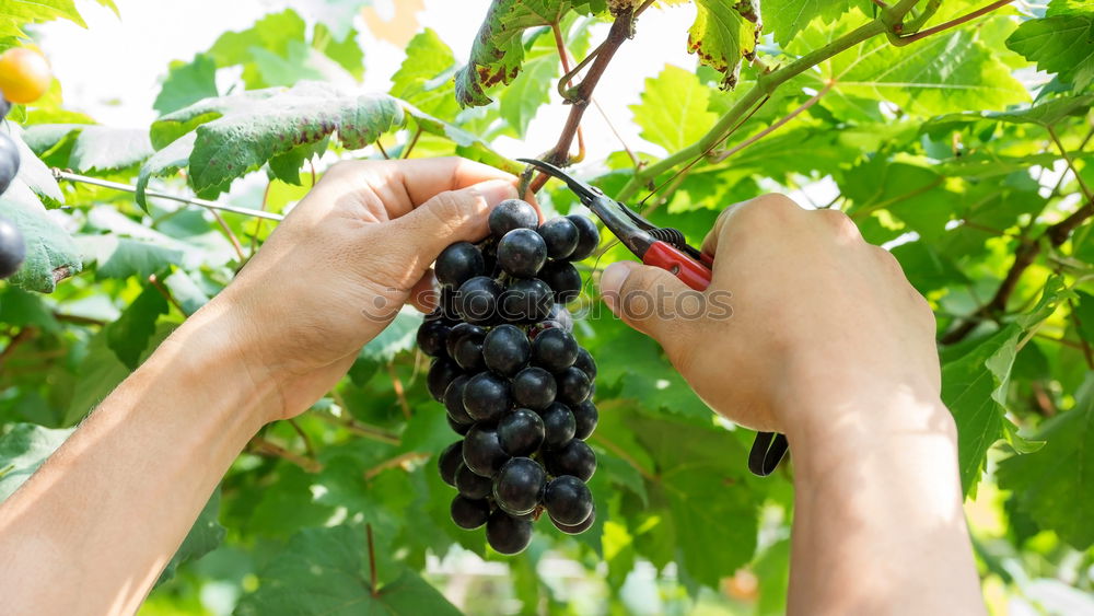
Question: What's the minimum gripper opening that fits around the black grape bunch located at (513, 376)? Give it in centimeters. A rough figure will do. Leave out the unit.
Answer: 8

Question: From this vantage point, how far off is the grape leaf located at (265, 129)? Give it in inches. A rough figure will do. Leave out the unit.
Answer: 23

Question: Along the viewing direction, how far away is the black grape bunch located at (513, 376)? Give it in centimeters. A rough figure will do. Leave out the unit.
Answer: 56

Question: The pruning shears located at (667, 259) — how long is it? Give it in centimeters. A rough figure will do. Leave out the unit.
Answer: 18

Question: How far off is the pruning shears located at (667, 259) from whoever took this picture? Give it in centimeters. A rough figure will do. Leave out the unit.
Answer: 58

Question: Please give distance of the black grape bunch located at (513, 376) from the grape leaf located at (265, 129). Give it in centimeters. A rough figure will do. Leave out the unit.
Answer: 17

